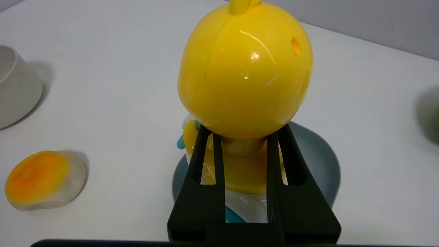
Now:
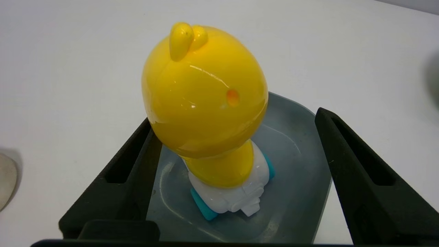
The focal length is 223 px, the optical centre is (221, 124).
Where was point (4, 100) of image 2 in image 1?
[75, 115]
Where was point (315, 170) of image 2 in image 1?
[320, 183]
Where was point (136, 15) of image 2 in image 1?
[177, 50]
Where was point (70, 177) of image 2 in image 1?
[126, 178]
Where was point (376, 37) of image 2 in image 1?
[376, 77]
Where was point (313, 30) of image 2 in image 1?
[323, 68]
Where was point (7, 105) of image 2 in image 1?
[77, 119]
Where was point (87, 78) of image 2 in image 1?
[138, 101]
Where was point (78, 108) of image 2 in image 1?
[131, 125]
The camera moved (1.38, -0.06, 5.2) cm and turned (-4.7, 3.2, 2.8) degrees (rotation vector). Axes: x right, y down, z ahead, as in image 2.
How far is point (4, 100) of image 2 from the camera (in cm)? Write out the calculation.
Match in image 1: (75, 115)
Lens distortion: small
Without the rotation = (75, 115) rotated by (4.7, -3.2, -2.8) degrees = (55, 104)
Parallax in x = 55 − 4 = 51 px
Pixels from centre = 55 − 221 = -166 px
Depth = (focal length × move right − pixels from centre × move ahead) / parallax = (223 × 1.38 − (-166) × 5.2) / 51 = (307.74 − (-863.2)) / 51 = 1170.94 / 51 = 23.0 cm
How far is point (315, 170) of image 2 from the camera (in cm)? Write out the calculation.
Match in image 1: (320, 183)
Lens distortion: small
Without the rotation = (320, 183) rotated by (4.7, -3.2, -2.8) degrees = (306, 158)
Parallax in y = 158 − 170 = -12 px
Pixels from centre = 158 − 124 = 34 px
Depth = (focal length × move down − pixels from centre × move ahead) / parallax = (223 × (-0.06) − 34 × 5.2) / (-12) = (-13.38 − 176.8) / (-12) = -190.18 / (-12) = 15.8 cm
